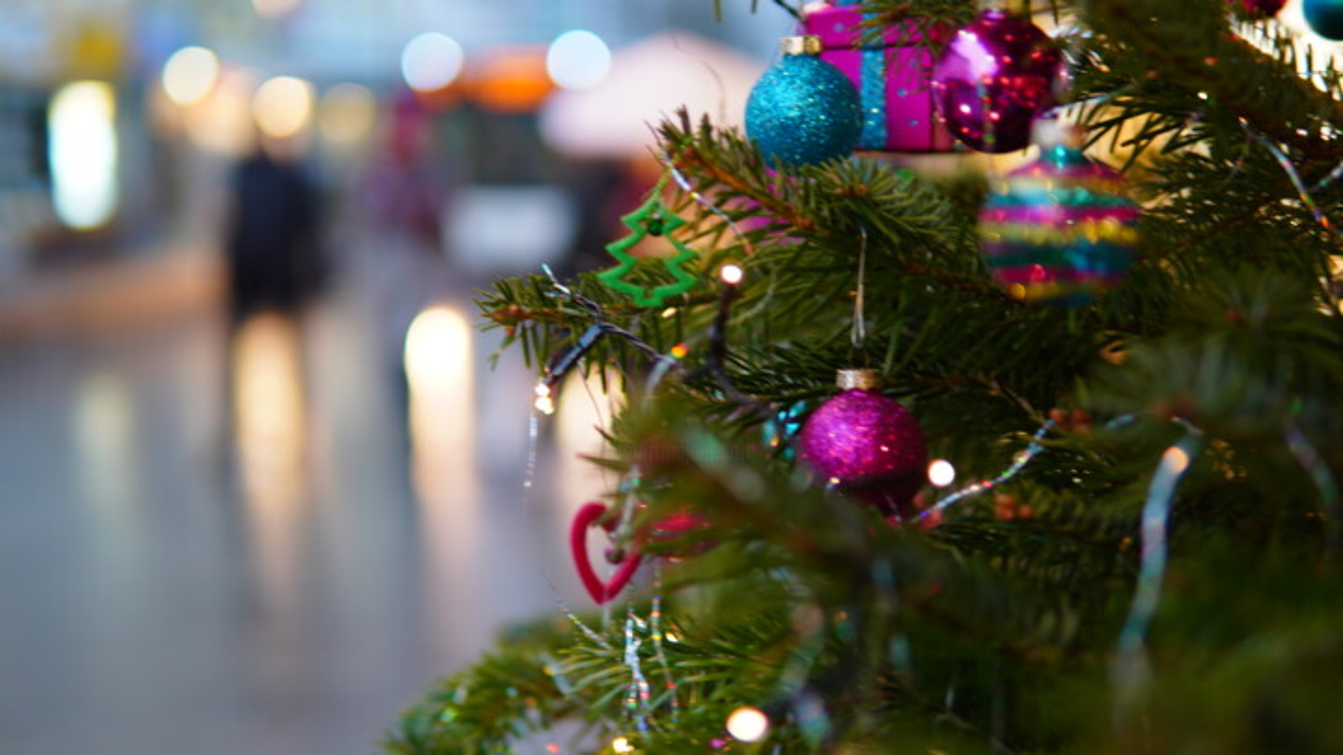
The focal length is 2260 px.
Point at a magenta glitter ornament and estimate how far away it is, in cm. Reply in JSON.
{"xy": [995, 81], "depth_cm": 94.8}
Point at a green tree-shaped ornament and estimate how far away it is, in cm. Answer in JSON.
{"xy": [627, 261], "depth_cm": 98.9}
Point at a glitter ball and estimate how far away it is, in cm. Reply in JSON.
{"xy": [866, 448], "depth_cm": 92.8}
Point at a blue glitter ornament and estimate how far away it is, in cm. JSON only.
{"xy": [804, 109], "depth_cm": 100.1}
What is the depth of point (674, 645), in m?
0.956
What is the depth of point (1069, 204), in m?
0.904
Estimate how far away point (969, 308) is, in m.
0.968
